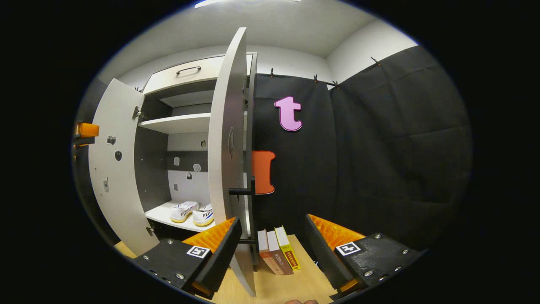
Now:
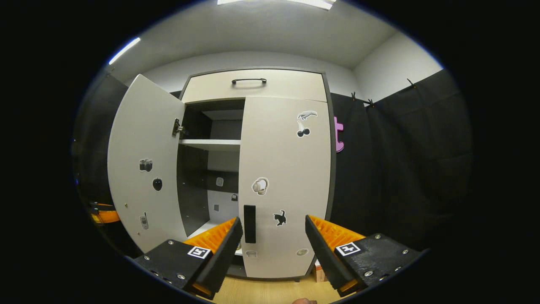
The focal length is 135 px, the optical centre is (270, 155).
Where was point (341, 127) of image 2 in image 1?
[298, 107]
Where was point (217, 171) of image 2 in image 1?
[174, 152]
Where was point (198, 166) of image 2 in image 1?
[158, 148]
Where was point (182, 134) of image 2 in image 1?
[140, 118]
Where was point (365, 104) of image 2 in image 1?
[329, 85]
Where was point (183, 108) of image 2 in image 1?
[143, 98]
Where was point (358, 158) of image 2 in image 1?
[319, 136]
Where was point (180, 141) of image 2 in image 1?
[139, 123]
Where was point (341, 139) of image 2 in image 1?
[298, 118]
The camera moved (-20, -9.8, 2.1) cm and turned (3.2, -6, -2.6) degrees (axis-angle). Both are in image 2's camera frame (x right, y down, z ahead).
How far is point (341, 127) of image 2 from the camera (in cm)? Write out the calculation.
Same point in image 1: (298, 107)
Lens distortion: too large to triangulate
Depth by eye ≈ 81.5 cm
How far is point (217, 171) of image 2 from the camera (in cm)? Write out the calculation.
Same point in image 1: (174, 152)
Lens distortion: too large to triangulate
Depth by eye ≈ 65.1 cm
